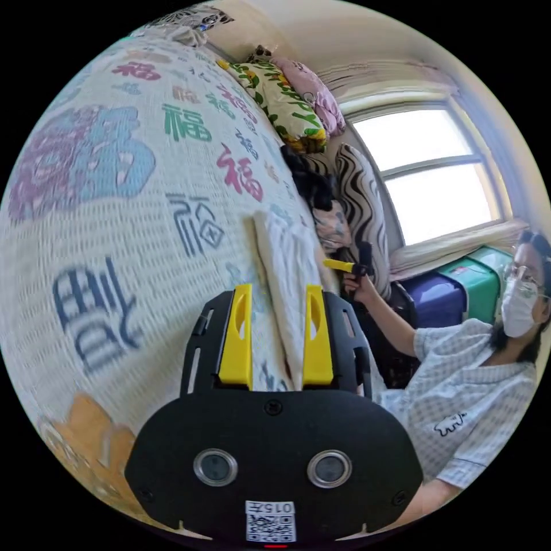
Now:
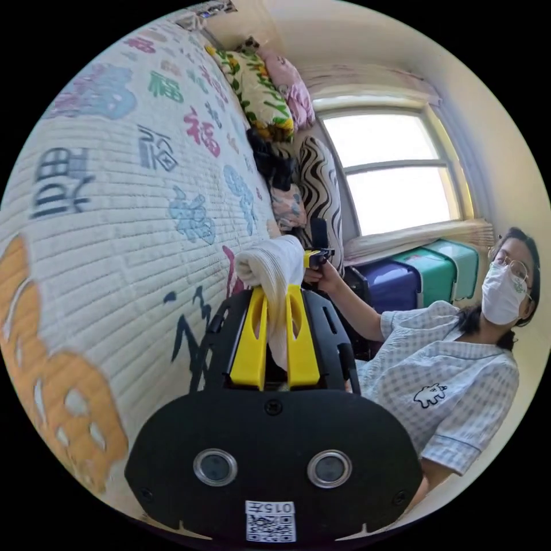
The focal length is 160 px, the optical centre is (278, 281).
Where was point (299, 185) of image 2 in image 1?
[340, 200]
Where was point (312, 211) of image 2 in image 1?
[356, 229]
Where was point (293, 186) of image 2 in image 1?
[334, 203]
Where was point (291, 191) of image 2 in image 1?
[333, 210]
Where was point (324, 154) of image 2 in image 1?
[361, 162]
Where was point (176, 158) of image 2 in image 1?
[221, 225]
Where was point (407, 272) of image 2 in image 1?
[453, 288]
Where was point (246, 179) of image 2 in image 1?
[290, 211]
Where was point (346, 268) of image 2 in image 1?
[392, 285]
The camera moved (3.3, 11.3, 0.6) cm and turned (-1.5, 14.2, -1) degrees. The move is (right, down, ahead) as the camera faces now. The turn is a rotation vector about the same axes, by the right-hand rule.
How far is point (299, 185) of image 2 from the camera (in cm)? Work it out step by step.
In image 1: (340, 200)
Lens distortion: too large to triangulate
Depth ~ 105.2 cm
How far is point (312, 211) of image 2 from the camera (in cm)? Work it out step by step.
In image 1: (356, 229)
Lens distortion: too large to triangulate
Depth ~ 94.6 cm
